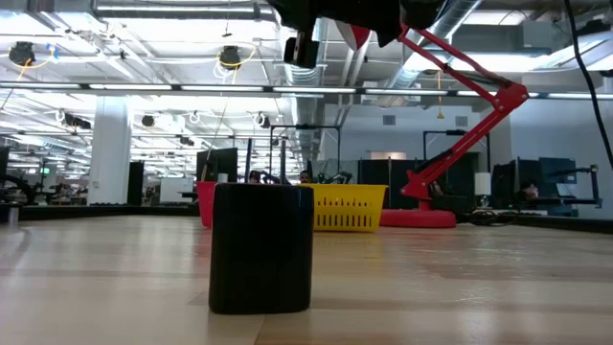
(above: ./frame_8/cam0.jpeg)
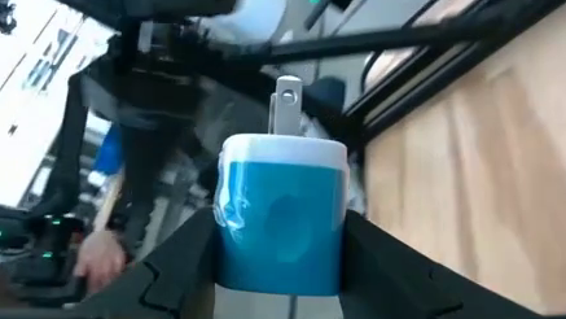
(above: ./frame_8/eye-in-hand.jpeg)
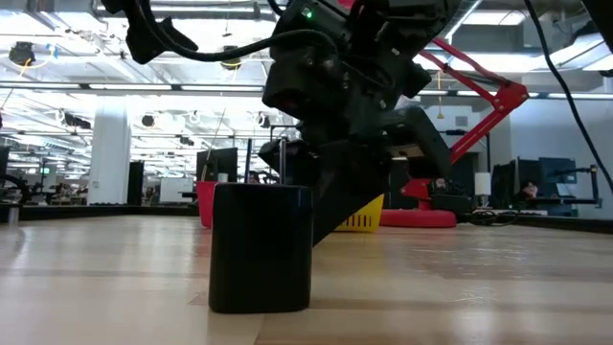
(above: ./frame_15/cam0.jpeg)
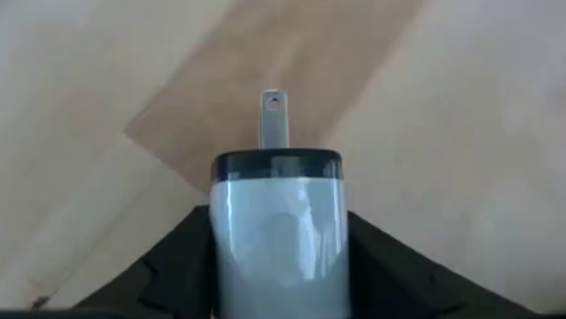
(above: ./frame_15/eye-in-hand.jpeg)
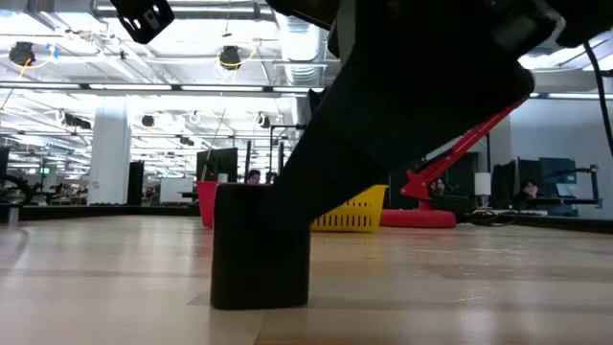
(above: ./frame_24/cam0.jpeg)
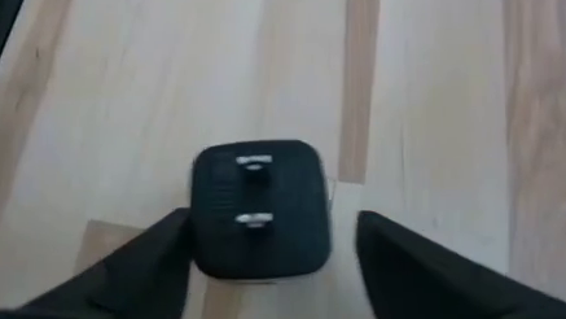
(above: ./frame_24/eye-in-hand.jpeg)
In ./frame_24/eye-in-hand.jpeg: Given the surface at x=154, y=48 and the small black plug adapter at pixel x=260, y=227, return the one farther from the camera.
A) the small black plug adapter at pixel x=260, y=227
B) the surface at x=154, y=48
B) the surface at x=154, y=48
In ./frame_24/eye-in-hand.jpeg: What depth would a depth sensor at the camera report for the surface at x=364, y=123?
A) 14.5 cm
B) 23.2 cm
A) 14.5 cm
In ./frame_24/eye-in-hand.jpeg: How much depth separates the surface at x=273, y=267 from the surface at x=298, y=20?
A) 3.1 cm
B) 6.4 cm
B) 6.4 cm
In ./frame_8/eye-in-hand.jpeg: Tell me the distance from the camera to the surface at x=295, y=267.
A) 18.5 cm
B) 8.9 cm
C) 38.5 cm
B) 8.9 cm
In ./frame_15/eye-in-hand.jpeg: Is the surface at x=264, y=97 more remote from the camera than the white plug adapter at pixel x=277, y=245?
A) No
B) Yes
B) Yes
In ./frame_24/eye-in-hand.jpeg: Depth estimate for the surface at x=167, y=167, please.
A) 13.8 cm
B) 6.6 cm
A) 13.8 cm
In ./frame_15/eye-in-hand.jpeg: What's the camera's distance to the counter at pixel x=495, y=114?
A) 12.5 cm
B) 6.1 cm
A) 12.5 cm
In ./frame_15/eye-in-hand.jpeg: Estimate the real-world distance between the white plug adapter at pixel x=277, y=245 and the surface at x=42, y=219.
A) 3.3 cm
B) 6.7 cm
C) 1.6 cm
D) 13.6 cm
B) 6.7 cm
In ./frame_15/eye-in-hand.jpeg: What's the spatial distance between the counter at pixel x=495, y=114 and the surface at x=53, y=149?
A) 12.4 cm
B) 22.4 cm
A) 12.4 cm
